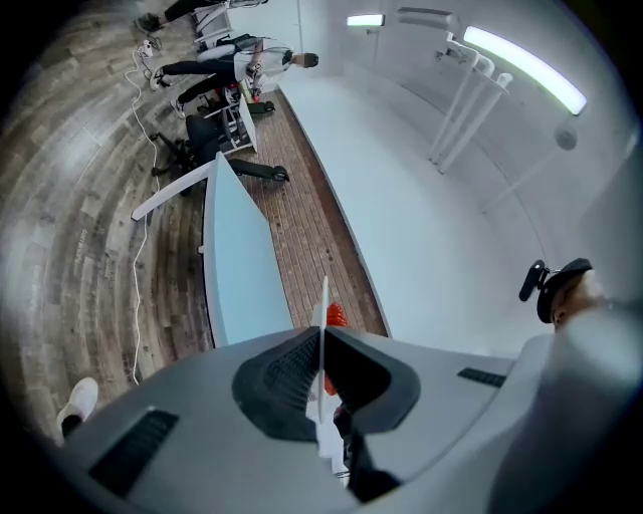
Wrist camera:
further back: the table located at (236, 270) or pixel (440, 179)	pixel (440, 179)
further back: pixel (426, 284) or pixel (283, 209)	pixel (283, 209)
further back: pixel (328, 248) or pixel (402, 310)	pixel (328, 248)
